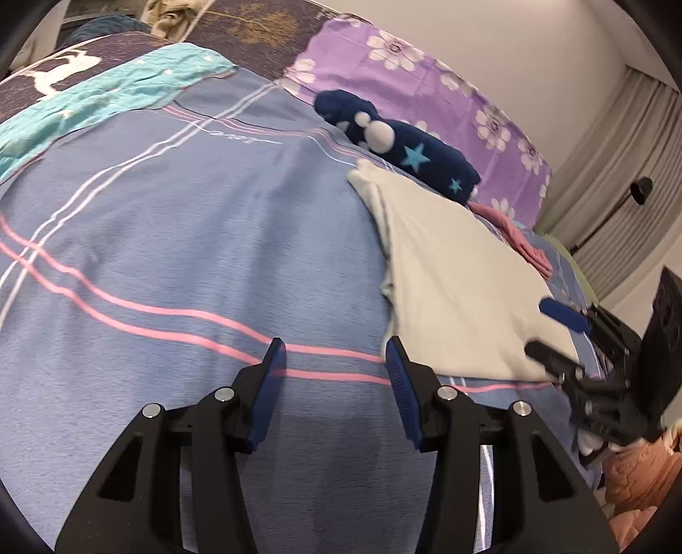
Q1. Find the blue bedspread. Give the pixel, then the depth in cm. If something is missing from the image, reply null.
A1. (171, 256), 13.2 cm

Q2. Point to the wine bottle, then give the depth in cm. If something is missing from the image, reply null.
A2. null

Q3. Depth to the spot at pixel (148, 241), please. I need it in cm.
A3. 13.2

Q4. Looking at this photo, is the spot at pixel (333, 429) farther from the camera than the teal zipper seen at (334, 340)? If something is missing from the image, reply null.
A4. null

